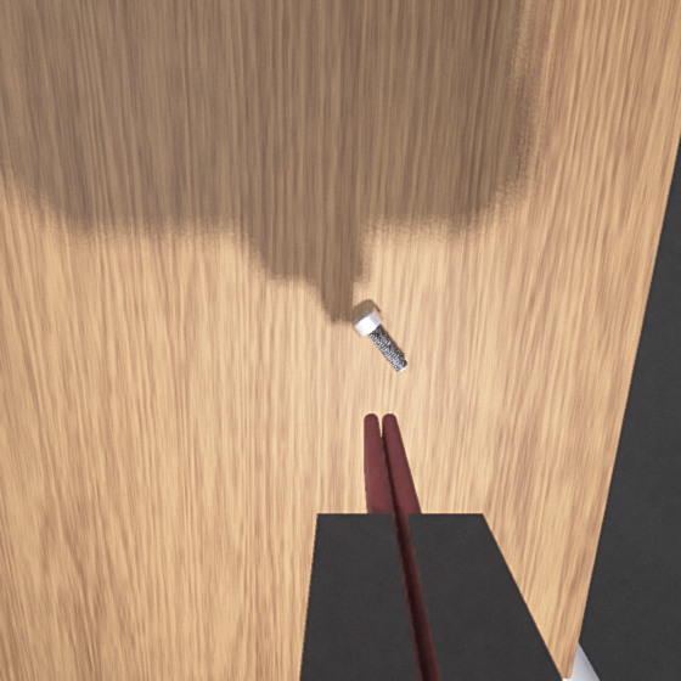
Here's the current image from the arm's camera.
- distance from camera to the bolt located at [378, 337]: 8.3 in
- the spot at [74, 225] depth from viewpoint: 8.3 in
- the spot at [632, 321] depth from viewpoint: 8.6 in
- depth of the spot at [168, 57]: 7.6 in
- farther one between the spot at [206, 266] and the spot at [37, 670]: the spot at [37, 670]
- 3D dist the spot at [206, 266] to the spot at [618, 432]: 9.2 in
- dist the bolt located at [378, 337] to the spot at [632, 321]: 5.1 in
- the spot at [93, 144] depth: 8.0 in
